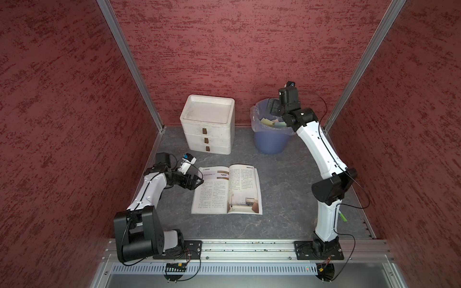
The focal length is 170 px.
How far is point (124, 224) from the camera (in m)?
0.416
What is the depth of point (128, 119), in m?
0.902
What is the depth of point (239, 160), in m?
1.053
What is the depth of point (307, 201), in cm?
90.2
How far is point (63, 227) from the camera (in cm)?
56.8
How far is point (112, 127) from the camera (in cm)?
78.7
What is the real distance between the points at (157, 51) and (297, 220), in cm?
108.2
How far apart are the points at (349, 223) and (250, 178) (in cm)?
51.7
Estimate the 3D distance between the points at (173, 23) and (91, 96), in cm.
46.3
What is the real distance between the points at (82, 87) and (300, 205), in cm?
106.1
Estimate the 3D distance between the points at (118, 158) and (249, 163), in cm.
67.5
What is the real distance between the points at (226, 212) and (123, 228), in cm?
50.5
